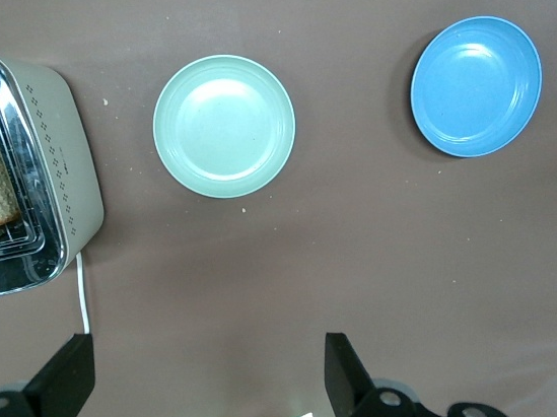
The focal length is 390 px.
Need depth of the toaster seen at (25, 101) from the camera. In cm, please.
38.6 centimeters.
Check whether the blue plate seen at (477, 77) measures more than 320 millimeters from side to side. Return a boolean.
False
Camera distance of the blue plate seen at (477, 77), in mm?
578 millimeters.
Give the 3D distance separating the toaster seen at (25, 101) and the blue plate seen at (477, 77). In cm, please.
60.3 centimeters.
